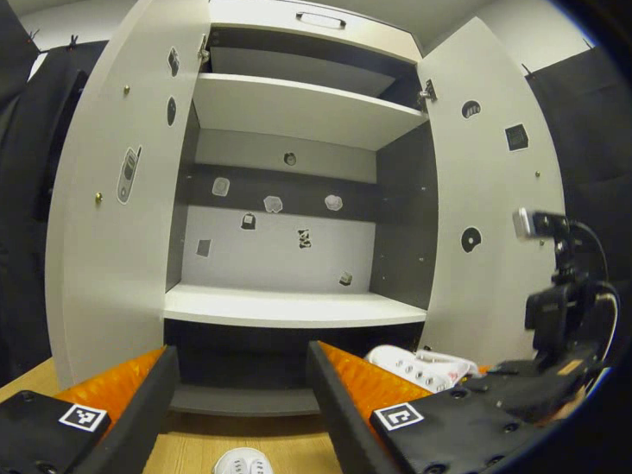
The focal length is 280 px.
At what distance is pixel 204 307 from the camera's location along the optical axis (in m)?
0.392

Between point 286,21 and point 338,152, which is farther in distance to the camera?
point 338,152

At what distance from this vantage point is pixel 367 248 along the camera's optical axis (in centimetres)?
73.9

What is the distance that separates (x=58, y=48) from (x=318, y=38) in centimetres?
121.1

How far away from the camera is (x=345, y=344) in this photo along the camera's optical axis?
0.688m

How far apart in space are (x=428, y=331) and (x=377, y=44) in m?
0.662

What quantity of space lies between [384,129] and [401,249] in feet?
1.017

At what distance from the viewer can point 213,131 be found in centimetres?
61.1

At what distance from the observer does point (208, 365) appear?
0.503 m

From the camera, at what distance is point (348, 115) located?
538 mm

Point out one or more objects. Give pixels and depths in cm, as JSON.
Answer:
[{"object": "white shoe cabinet", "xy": [296, 308], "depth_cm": 46.8}]

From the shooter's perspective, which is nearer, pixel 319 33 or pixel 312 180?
pixel 319 33

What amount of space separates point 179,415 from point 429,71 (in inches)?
38.36

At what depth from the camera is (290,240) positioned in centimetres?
68.0

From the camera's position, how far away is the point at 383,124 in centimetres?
56.8

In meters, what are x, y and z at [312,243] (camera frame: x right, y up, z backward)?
(-0.007, -0.020, -0.697)

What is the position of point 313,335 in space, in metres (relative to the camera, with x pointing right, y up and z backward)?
(0.007, -0.281, -0.663)

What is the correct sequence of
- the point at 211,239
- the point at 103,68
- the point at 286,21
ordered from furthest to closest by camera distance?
the point at 211,239 → the point at 286,21 → the point at 103,68
